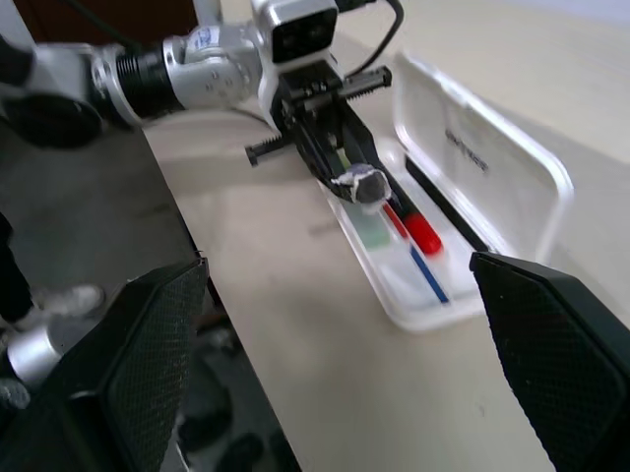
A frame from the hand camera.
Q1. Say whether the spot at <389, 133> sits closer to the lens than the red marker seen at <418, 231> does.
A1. no

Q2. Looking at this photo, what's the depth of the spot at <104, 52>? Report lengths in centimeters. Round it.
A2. 31 cm

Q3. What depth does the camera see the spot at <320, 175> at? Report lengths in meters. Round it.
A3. 0.27 m

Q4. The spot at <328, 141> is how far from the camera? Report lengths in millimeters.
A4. 270 mm

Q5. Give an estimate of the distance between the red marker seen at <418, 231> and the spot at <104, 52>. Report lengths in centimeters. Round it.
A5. 28 cm

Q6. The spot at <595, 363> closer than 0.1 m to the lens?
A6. yes

